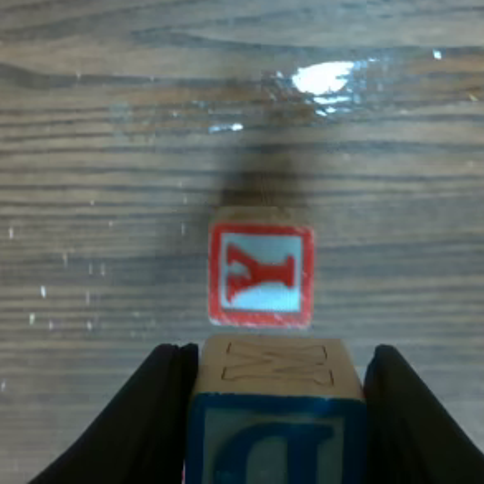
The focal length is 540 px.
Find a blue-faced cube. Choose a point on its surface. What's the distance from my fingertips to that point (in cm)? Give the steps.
Where the fingertips would meet: pixel (257, 378), depth ≈ 9.5 cm
Blue-faced cube: pixel (278, 418), depth ≈ 7.5 cm
Ahead = object depth - fingertip depth = 7.5 - 9.5 = -2.0 cm
Right of the fingertips ≈ 0.3 cm
Down from the fingertips ≈ -0.1 cm
Total distance = √(ahead² + right² + down²) = √((-2.0)² + 0.3² + (-0.1)²) = 2.0 cm
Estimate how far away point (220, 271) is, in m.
0.166
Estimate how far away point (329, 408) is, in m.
0.076
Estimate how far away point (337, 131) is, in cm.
17.6
